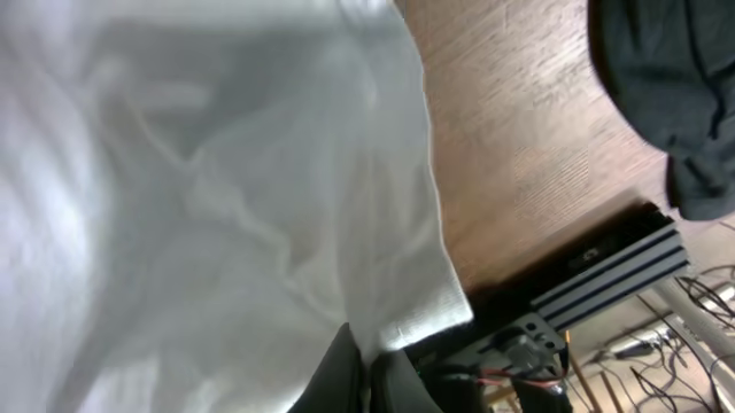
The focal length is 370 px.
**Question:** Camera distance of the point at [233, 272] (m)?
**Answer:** 0.219 metres

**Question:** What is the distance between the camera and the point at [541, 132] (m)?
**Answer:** 0.200 metres

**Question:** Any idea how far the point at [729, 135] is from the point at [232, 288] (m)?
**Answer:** 0.295 metres

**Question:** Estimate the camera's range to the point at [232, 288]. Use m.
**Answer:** 0.225 metres

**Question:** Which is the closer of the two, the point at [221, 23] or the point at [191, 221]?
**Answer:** the point at [221, 23]

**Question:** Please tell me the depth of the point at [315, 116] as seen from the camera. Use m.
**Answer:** 0.177 metres

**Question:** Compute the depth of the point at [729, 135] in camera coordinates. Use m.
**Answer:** 0.203 metres

